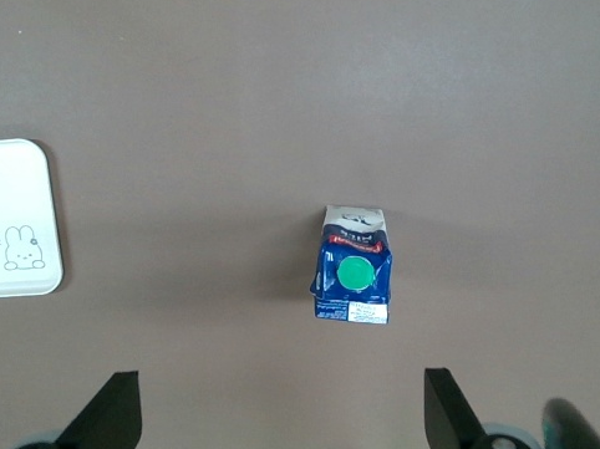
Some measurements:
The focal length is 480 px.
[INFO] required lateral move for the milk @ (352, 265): right
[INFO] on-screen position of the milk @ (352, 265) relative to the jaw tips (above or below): above
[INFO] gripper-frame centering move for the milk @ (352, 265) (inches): right by 2.0; down by 1.3
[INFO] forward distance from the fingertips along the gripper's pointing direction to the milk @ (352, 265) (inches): 11.4
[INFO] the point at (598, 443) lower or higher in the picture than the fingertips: lower
